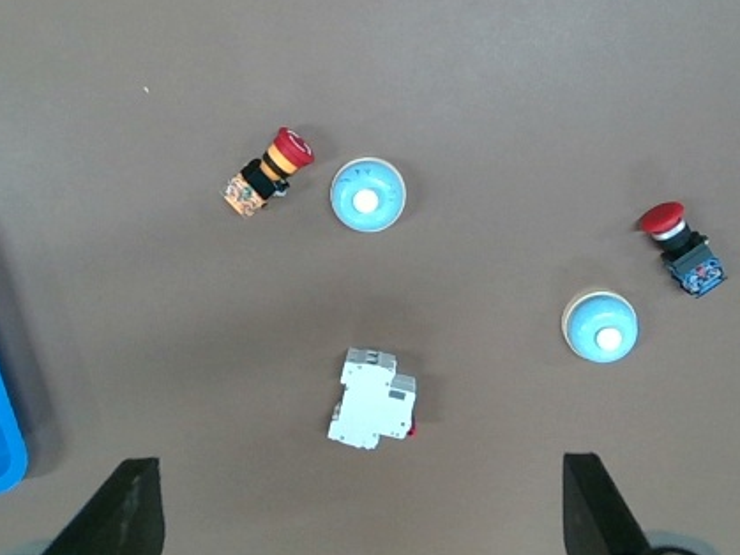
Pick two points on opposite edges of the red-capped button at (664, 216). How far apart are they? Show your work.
Real span ≈ 3.7 cm
Edge pixels: (644, 230), (682, 205)
Span in pixels = √((682 - 644)² + (230 - 205)²) = 45 px
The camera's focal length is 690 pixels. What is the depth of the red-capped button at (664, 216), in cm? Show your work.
Depth = focal length · real span / span in pixels = 690 · 3.7 / 45 = 56.7 cm
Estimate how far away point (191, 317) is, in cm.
61.4
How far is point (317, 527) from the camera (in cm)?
64.7
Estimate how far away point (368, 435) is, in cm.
59.3
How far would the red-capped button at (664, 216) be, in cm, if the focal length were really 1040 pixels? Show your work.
Depth = focal length · real span / span in pixels = 1040 · 3.7 / 45 = 85.5 cm
